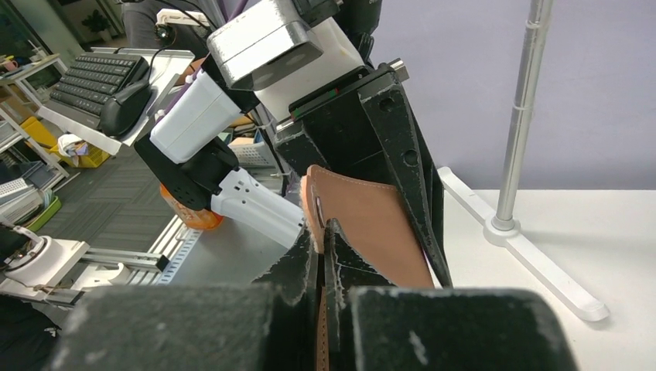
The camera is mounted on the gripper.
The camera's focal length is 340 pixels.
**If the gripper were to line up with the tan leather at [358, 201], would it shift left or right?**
right

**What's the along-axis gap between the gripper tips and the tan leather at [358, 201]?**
approximately 0.7 in

